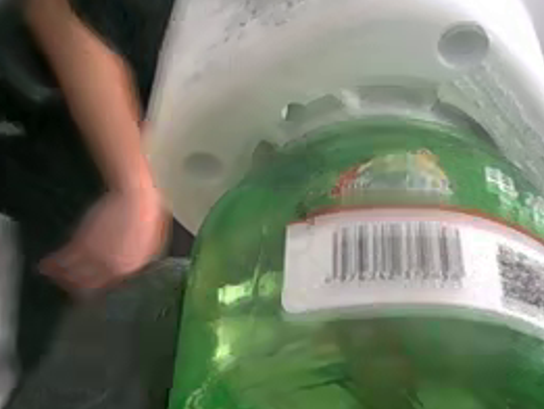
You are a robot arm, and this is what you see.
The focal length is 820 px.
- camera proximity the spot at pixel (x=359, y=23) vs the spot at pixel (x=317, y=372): the spot at pixel (x=317, y=372)
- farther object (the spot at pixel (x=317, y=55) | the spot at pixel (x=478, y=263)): the spot at pixel (x=317, y=55)
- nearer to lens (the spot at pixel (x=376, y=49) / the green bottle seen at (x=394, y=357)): the green bottle seen at (x=394, y=357)
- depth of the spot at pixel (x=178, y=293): 0.08 meters
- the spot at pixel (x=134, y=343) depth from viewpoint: 0.08 meters
